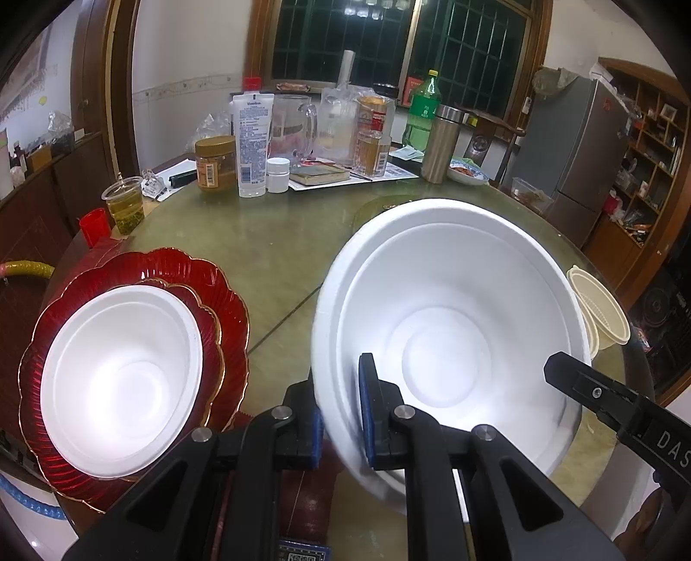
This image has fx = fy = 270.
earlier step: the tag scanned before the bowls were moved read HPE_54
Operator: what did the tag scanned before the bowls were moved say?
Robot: HPE_54
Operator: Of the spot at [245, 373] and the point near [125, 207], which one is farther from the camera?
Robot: The point near [125, 207].
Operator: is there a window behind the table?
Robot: yes, there's a window with bars behind the table.
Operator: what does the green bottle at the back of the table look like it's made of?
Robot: it looks like it's made of clear green plastic.
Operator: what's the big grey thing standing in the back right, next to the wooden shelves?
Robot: a fridge
